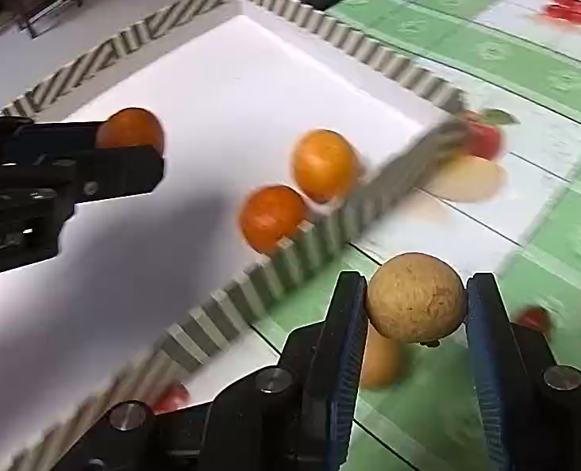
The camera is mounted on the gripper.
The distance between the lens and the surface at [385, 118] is 26.1 centimetres.
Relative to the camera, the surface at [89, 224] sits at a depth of 26.3 centimetres.
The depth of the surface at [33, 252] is 12.5 centimetres.
